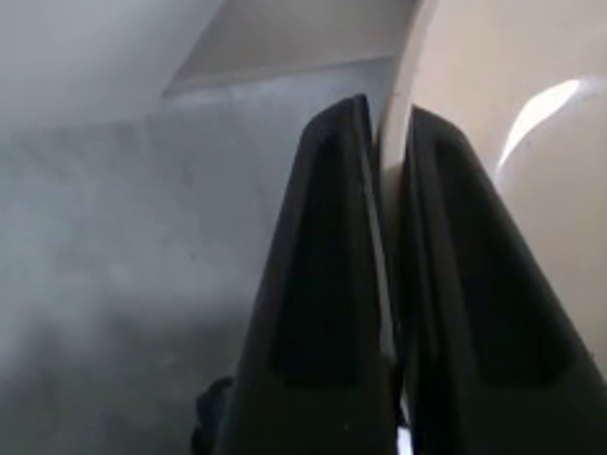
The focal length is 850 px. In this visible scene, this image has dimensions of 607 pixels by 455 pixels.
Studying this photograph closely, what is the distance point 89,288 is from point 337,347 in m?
0.725

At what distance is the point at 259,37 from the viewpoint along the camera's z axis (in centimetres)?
76.0

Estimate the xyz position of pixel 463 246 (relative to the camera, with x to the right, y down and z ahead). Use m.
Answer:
(0.017, 0.002, 0.090)

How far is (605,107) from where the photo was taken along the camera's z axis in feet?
0.544

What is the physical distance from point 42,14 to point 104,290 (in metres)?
0.361

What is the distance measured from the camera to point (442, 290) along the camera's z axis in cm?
8.5

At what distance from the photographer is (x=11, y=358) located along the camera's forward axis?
74.1 centimetres

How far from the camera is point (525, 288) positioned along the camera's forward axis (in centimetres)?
8.5

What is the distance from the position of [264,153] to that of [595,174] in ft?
2.344

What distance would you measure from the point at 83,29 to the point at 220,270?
36.1cm

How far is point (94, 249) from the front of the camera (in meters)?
0.785

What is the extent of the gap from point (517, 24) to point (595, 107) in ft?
0.097

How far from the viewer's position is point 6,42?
0.491 meters

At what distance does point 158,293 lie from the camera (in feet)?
2.633

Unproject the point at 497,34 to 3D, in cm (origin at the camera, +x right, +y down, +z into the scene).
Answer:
(3.4, -3.4, 14.5)

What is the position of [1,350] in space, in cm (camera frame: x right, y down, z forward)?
(-26.0, 10.4, 73.8)

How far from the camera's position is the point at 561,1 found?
150 mm

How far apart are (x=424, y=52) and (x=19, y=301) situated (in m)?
0.698
